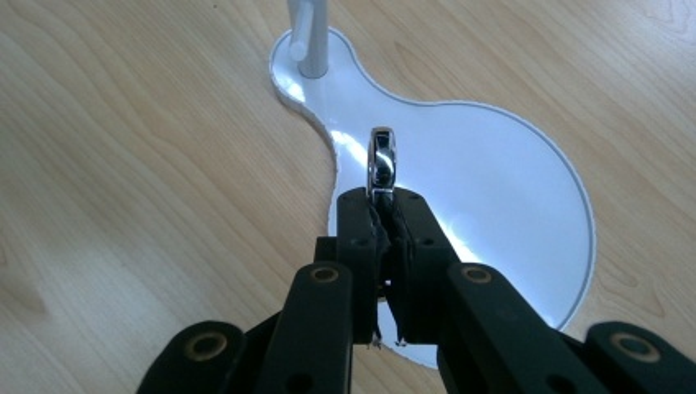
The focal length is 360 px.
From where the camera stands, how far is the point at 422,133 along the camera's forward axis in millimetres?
235

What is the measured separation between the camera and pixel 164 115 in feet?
0.80

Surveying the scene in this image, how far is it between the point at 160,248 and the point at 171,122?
3.35 inches

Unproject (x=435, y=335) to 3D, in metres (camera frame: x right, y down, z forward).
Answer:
(0.020, 0.031, 0.080)

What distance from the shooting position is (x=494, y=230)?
228mm

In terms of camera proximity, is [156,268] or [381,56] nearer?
[156,268]

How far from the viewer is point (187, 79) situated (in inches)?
9.70

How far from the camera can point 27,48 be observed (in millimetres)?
247

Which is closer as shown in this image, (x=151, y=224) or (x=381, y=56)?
(x=151, y=224)

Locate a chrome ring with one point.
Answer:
(381, 161)

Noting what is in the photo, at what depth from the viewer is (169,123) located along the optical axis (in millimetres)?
241

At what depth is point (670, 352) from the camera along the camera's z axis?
54 millimetres

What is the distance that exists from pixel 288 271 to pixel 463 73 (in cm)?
18.4

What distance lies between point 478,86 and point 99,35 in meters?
0.27

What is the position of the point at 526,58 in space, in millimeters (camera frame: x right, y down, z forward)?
(129, -100, 256)

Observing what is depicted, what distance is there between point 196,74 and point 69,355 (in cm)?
19.7

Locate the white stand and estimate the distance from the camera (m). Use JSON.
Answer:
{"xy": [509, 197], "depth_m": 0.231}

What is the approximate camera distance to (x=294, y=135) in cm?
24.3
